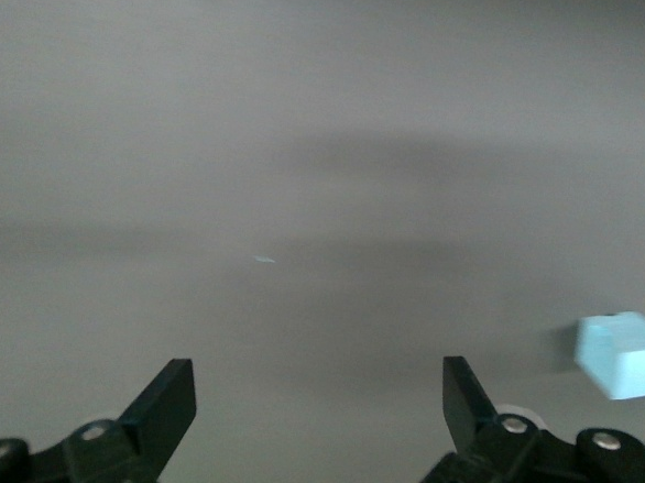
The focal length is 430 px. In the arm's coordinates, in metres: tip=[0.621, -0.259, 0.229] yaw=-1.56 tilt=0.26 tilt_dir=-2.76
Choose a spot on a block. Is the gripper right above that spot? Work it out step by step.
Block: at (625, 353)
Spot straight below the gripper: (309, 208)
Gap right in the picture: about 0.299 m
Gap up in the picture: about -0.146 m
Picture right, in the arm's axes = (cos(yaw), sin(yaw)) = (cos(-1.56), sin(-1.56)) = (0.011, -1.000)
Picture up, in the arm's axes = (-sin(yaw), cos(yaw)) = (1.000, 0.011)
Move = gap right * picture right + gap up * picture up = 0.299 * (0.011, -1.000) + (-0.146) * (1.000, 0.011) = (-0.143, -0.301) m
Goal = tip + move = (0.621, -0.259) + (-0.143, -0.301) = (0.478, -0.560) m
Distance to move = sqrt((-0.143)^2 + (-0.301)^2) = 0.333 m
Lined up (within 0.02 m)? 0.333 >= 0.02, so no
